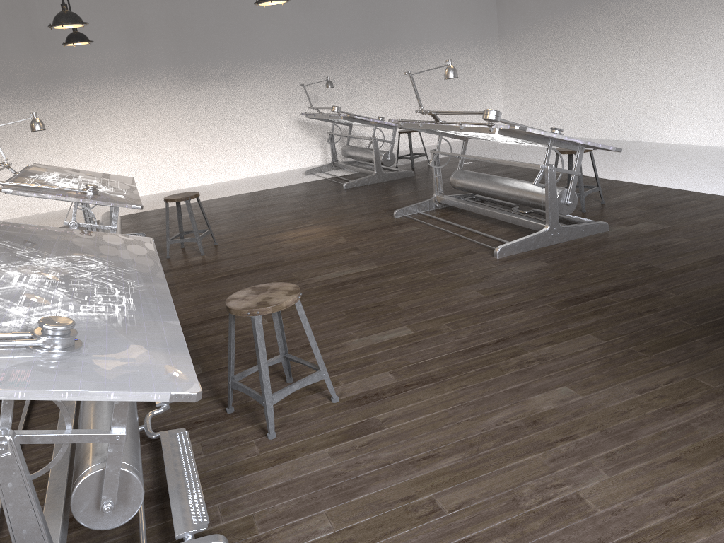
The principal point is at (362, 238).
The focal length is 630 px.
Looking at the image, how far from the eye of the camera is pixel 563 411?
2426 millimetres

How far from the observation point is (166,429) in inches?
105

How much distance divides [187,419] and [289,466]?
25.8 inches

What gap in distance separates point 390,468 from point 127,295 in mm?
1139

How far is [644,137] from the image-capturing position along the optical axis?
852 centimetres

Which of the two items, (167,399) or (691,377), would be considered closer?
(167,399)

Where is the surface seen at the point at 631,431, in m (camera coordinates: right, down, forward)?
(0.97, 0.69, 2.24)

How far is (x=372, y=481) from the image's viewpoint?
2.15 m

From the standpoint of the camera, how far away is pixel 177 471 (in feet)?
7.26

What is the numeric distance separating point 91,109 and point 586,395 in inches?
332

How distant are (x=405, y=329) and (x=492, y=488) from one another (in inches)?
54.6

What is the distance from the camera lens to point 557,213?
4474 mm

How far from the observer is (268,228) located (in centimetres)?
621

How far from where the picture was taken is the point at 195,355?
3.37m

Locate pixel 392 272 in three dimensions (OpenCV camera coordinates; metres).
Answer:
(0.21, 0.23, 4.36)

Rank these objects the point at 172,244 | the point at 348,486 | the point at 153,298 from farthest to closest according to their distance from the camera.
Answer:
1. the point at 172,244
2. the point at 153,298
3. the point at 348,486

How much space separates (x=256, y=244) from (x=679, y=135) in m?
5.70

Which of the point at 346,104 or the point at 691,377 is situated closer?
the point at 691,377

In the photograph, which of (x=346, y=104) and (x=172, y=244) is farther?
(x=346, y=104)

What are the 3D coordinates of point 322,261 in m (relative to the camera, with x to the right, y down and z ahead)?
(-0.31, 0.17, 4.85)

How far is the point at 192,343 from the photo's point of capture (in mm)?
3542

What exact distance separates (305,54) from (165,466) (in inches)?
338

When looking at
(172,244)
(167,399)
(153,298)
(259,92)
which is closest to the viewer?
(167,399)
